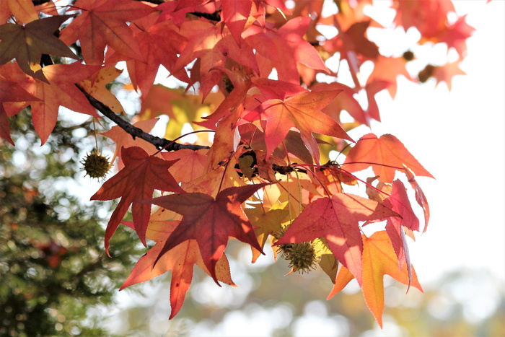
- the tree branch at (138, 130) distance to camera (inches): 21
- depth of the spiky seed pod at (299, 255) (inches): 21
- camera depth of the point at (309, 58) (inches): 23
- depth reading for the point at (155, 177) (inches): 19
